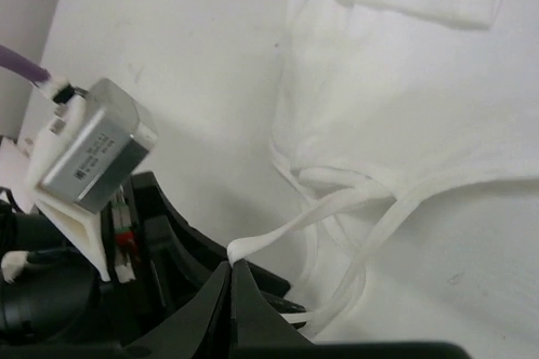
What is the depth value of the small grey box? Round it. Tell me briefly. It's 16 centimeters away.
Check whether the width of the small grey box is under 4 centimeters. yes
how long is the small grey box actually, not in the image
Round it. Tell me briefly. My estimate is 5 centimeters.
